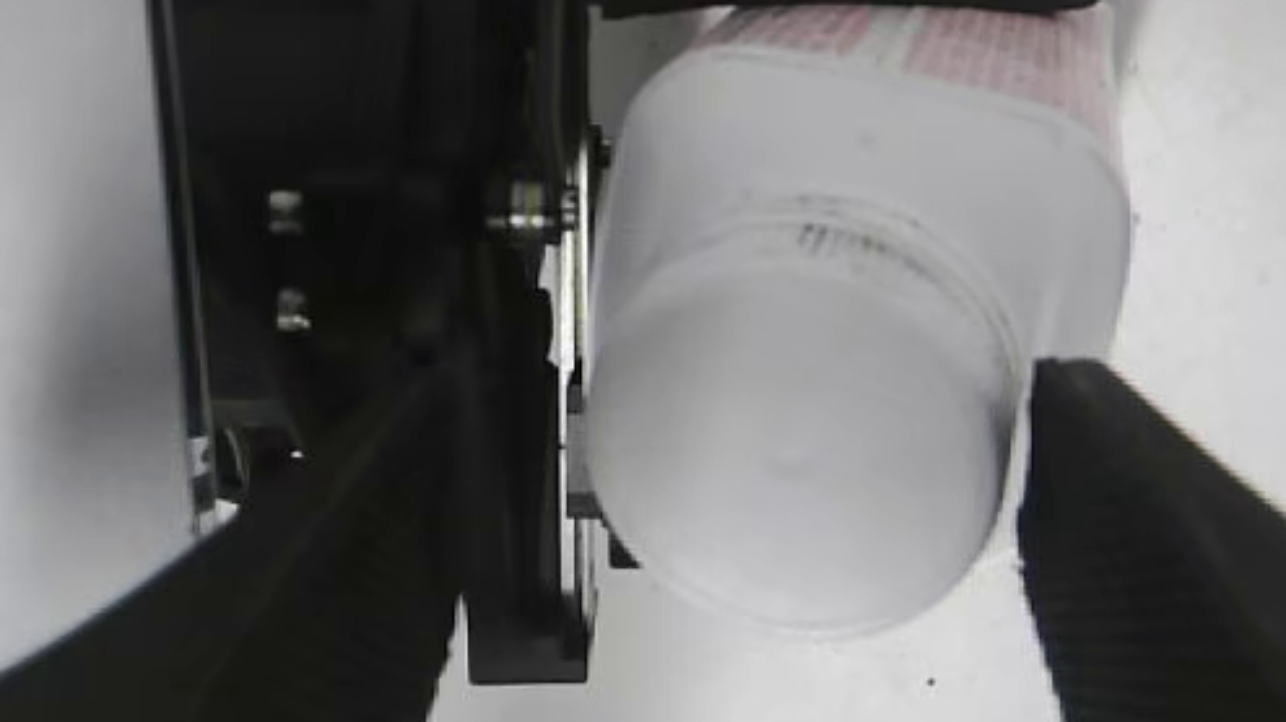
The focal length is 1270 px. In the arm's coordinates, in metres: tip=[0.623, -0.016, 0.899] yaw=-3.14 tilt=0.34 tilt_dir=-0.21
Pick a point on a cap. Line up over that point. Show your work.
Cap: at (791, 450)
Going straight down, the gripper lands at: (744, 460)
Gap right in the image ≈ 0.006 m
Gap up in the image ≈ 0.006 m
Image right, in the arm's axes = (cos(yaw), sin(yaw)) = (cos(-3.14), sin(-3.14)) = (-1.000, -0.002)
Image up, in the arm's axes = (-sin(yaw), cos(yaw)) = (0.002, -1.000)
Move = gap right · image right + gap up · image up = 0.006 · (-1.000, -0.002) + 0.006 · (0.002, -1.000) = (-0.006, -0.006) m
Goal = tip + move = (0.623, -0.016) + (-0.006, -0.006) = (0.617, -0.022) m
Distance to move = √((-0.006)² + (-0.006)²) = 0.008 m
Lined up before the move (within 0.02 m)? 0.008 < 0.02, so yes
